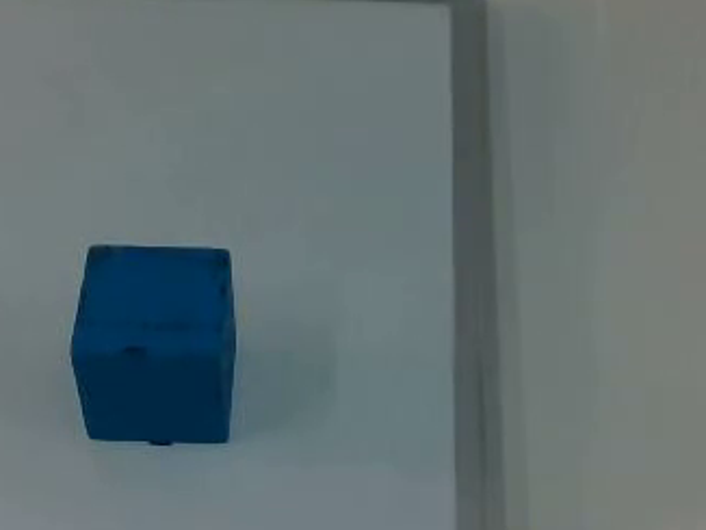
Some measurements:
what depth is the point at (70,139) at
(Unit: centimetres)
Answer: 57.3 centimetres
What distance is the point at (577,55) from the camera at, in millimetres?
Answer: 625 millimetres
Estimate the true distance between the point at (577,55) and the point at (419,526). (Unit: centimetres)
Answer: 27.6 centimetres
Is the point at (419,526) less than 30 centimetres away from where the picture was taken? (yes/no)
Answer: no
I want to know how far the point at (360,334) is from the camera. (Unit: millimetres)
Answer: 496 millimetres
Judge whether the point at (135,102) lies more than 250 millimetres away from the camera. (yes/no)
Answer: yes
